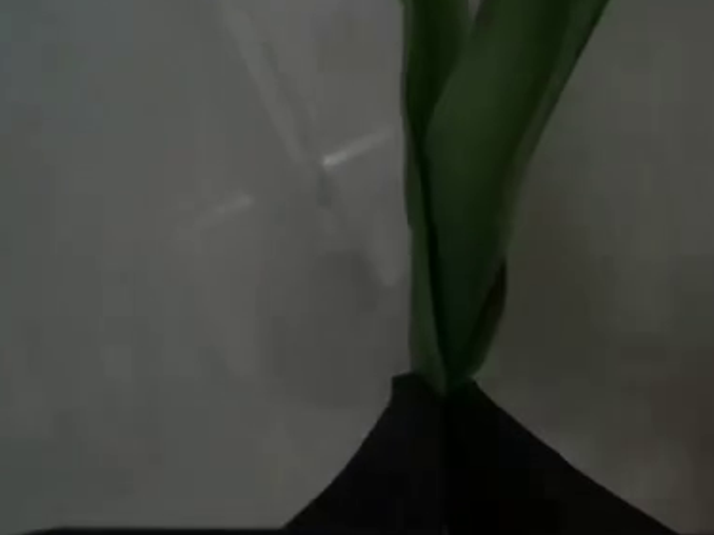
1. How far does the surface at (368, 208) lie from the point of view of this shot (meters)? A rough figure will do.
0.12
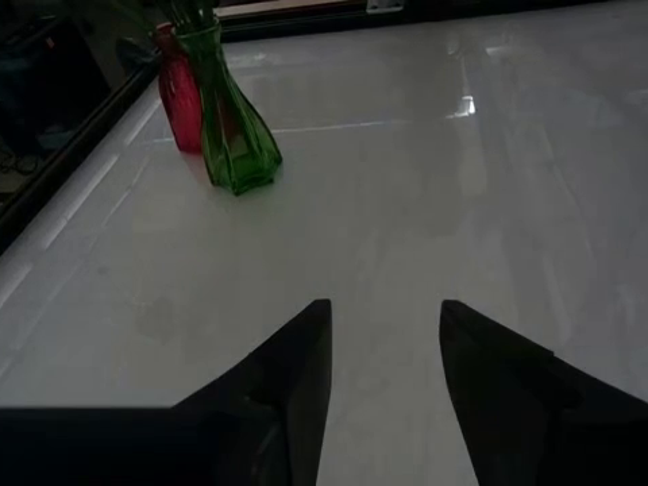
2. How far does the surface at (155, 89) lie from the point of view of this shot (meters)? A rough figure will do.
0.57
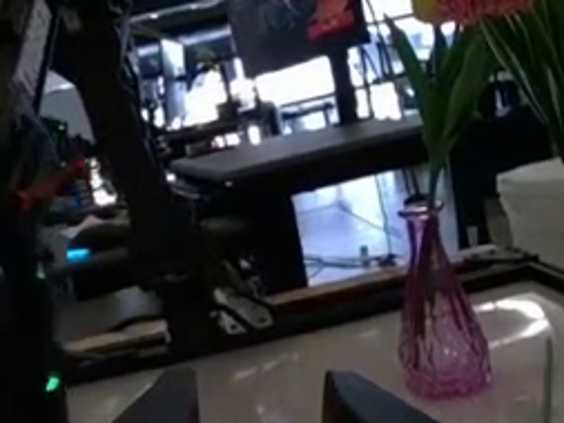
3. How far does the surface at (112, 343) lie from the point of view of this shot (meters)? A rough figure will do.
0.80
